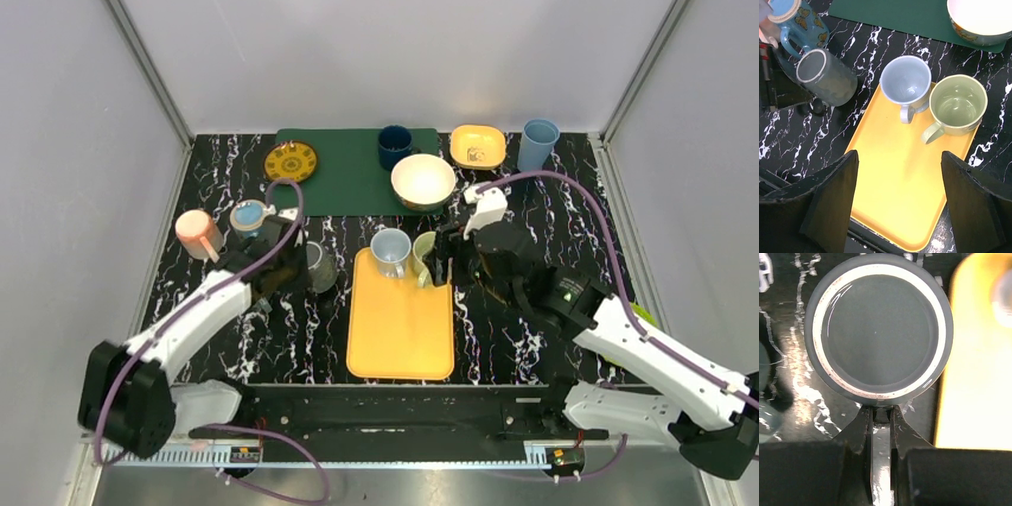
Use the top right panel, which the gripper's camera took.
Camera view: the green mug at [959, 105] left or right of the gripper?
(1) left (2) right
(2)
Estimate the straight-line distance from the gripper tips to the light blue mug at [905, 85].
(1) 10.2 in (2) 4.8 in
(1)
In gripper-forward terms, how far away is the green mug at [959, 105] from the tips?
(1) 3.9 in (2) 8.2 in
(2)
